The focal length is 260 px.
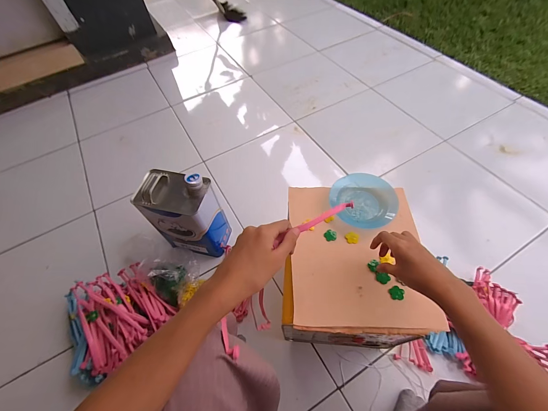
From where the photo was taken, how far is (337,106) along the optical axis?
104.9 cm

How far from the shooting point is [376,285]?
44.2cm

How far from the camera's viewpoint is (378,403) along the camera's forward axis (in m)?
0.54

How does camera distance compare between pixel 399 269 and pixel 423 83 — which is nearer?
pixel 399 269

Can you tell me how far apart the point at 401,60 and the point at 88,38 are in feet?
4.76

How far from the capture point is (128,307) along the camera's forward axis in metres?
0.62

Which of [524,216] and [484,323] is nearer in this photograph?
[484,323]

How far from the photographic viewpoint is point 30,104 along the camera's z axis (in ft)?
3.88

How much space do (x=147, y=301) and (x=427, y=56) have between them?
4.852 feet

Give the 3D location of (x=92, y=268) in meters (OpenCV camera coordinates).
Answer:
(-0.631, 0.218, 0.902)

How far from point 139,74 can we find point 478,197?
1496 mm

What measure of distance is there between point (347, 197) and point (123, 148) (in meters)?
0.94

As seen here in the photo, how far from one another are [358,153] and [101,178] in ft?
3.22

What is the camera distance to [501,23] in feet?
5.50

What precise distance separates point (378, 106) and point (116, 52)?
1.25 metres

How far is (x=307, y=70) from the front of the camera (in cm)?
124.6

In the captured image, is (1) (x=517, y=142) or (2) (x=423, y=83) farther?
(2) (x=423, y=83)

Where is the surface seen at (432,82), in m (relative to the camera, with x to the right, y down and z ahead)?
(0.742, -0.577, 1.216)

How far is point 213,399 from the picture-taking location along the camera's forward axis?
26.5cm

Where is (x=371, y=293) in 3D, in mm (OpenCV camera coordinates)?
(164, 148, 435)

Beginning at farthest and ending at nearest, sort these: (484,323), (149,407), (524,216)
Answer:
(524,216) → (484,323) → (149,407)

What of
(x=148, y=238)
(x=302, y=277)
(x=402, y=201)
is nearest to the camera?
(x=302, y=277)

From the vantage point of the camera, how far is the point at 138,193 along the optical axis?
59.1cm
